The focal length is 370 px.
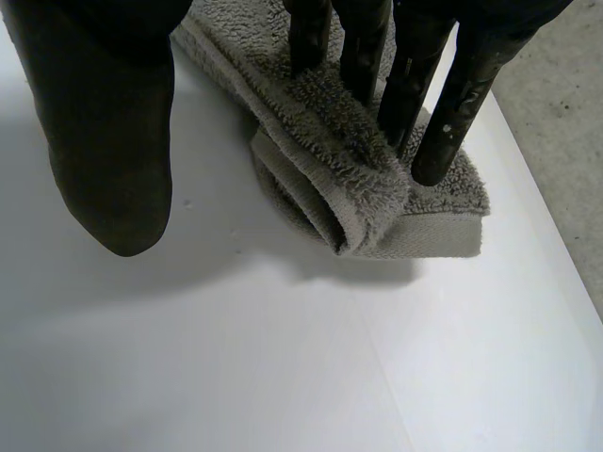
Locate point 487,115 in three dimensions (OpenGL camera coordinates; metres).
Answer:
(0.279, 0.158, -0.542)

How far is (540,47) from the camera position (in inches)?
21.76

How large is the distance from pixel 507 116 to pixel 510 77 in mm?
60

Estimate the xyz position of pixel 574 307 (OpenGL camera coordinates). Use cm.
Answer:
(35.0, -10.7, -46.6)

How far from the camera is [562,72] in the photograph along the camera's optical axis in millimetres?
540

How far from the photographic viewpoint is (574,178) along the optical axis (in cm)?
54.7

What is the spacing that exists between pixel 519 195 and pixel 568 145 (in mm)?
135

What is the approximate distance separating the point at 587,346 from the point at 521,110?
353 millimetres

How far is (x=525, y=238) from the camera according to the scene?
439mm

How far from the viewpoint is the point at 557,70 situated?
543 mm

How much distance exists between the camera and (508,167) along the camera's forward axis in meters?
0.516

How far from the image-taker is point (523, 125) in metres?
0.581

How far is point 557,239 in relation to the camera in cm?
53.9

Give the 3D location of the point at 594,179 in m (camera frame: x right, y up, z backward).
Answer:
(0.428, 0.063, -0.532)

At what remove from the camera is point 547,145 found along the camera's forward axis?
56.3cm

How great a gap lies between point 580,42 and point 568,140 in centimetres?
13.5

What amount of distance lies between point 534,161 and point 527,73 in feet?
0.445
